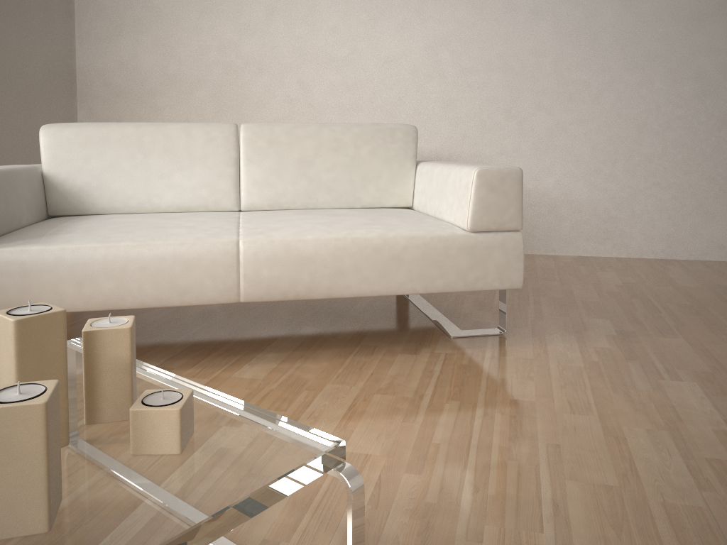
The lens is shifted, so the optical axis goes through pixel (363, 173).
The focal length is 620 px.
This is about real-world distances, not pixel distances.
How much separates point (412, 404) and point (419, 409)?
3 cm

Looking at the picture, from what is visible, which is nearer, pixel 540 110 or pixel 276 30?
pixel 540 110

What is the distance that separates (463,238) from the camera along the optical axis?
1926 millimetres

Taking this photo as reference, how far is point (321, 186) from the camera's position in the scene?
8.02ft

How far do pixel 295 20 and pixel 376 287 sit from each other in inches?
99.0

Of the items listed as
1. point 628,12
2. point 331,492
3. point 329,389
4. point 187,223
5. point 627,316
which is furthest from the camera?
point 628,12

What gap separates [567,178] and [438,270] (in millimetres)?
1965

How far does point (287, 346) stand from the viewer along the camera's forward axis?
2.00 m

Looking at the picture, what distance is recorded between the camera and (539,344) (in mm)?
2009

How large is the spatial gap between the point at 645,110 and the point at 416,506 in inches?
116

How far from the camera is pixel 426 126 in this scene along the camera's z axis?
149 inches

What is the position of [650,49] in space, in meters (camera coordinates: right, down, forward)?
(1.60, -0.69, 3.47)

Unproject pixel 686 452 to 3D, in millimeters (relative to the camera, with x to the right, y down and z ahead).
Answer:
(677, 585, 1302)

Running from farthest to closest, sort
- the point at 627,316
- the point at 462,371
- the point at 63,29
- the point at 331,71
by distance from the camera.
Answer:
the point at 63,29, the point at 331,71, the point at 627,316, the point at 462,371

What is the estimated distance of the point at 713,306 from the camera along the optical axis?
2.47 metres

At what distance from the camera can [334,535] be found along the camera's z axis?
1030 millimetres

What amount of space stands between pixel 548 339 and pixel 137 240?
52.7 inches

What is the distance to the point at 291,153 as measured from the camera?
2447 mm

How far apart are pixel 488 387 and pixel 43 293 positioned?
4.04 ft

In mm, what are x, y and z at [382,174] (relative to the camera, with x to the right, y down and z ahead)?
(76, 7, 2497)

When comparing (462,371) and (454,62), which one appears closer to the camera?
(462,371)

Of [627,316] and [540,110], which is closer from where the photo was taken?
[627,316]

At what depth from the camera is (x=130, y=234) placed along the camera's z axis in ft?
5.93
